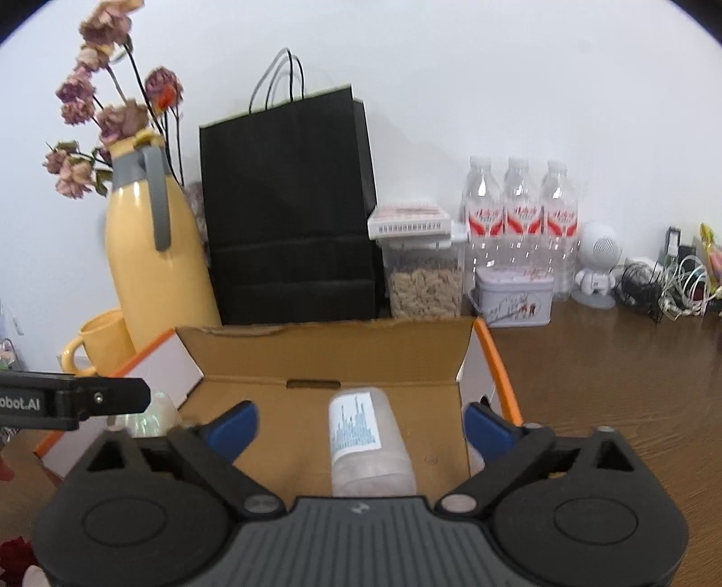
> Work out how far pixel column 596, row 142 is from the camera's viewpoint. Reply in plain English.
It's roughly 39.7cm from the lens.
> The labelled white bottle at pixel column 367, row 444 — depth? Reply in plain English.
Close to 17.1cm.
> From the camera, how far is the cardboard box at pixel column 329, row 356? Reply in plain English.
Maybe 32.8cm.
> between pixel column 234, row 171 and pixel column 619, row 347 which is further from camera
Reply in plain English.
Pixel column 234, row 171 sits farther back.
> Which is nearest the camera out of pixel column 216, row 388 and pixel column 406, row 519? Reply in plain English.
I'd say pixel column 406, row 519.
